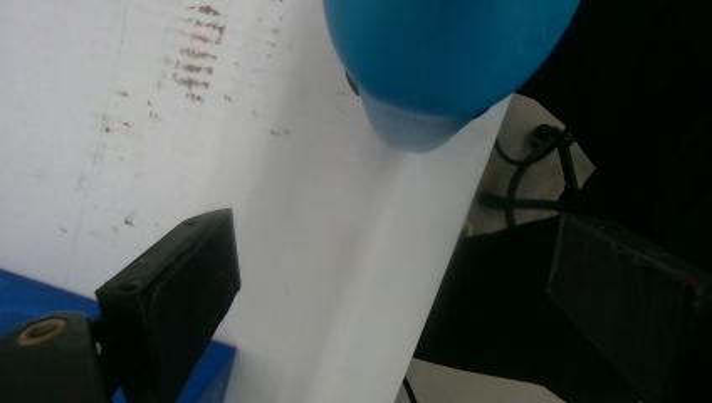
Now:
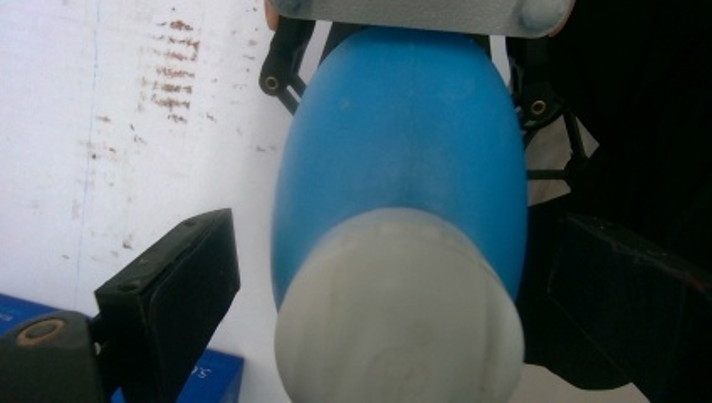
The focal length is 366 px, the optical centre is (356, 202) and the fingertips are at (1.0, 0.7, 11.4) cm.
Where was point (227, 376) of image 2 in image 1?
[218, 364]
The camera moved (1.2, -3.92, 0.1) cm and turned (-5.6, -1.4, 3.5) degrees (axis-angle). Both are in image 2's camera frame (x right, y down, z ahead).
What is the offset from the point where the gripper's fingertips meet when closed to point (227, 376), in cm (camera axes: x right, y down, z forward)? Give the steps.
In image 1: (218, 364)
Lens distortion: small
Without the rotation = (218, 364) rotated by (5.6, 1.4, -3.5) degrees = (242, 329)
Shift in y = 329 − 376 = -47 px
Pixels from centre = 329 − 202 = 127 px
Depth = (focal length × move down − pixels from centre × move ahead) / shift = (366 × (-3.92) − 127 × 0.1) / (-47) = (-1434.72 − 12.7) / (-47) = -1447.42 / (-47) = 30.8 cm
Right of the camera ≈ -11.0 cm
Down from the camera ≈ 14.8 cm
Offset = (right, down, depth) − fingertips = (-11.0, 14.8, 30.8) − (1.0, 0.7, 11.4) = (-12.0, 14.1, 19.4) cm
Would closing now pinch that exact spot? no
